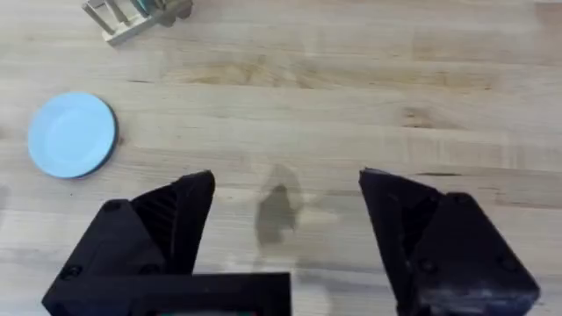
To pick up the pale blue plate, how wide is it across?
12.1 centimetres
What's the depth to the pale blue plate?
42.1 centimetres
